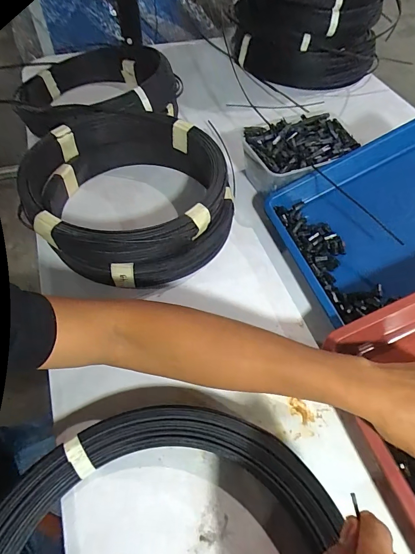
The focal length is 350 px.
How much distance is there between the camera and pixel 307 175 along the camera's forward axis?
495mm

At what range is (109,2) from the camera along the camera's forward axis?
118.5cm

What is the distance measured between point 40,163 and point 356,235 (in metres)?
0.452

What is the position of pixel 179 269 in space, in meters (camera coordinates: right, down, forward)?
(-0.036, -0.010, 0.444)

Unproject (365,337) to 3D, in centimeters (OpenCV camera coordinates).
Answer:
(16.9, 6.5, 37.6)

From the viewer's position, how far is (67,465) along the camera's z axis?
297 millimetres

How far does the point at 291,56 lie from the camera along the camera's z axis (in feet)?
2.318

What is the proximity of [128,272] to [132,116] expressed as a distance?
258 mm

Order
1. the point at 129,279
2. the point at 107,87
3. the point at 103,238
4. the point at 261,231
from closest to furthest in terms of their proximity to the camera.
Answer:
the point at 103,238
the point at 129,279
the point at 261,231
the point at 107,87

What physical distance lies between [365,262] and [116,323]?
1.070 ft

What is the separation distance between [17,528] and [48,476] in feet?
0.130

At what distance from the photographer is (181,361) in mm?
312

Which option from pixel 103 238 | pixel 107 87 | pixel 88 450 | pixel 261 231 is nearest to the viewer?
pixel 88 450

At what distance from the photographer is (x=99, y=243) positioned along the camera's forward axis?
0.379 meters

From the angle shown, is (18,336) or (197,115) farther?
(18,336)

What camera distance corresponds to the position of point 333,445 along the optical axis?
35.1 centimetres

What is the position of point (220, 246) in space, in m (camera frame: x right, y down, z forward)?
(0.017, -0.042, 0.474)

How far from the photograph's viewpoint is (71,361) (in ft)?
0.975

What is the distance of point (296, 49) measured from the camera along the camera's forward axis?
0.692 meters

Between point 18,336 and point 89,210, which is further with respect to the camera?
point 18,336

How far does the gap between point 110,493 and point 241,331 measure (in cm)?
18.7

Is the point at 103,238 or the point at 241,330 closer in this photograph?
the point at 241,330

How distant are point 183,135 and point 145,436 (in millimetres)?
400
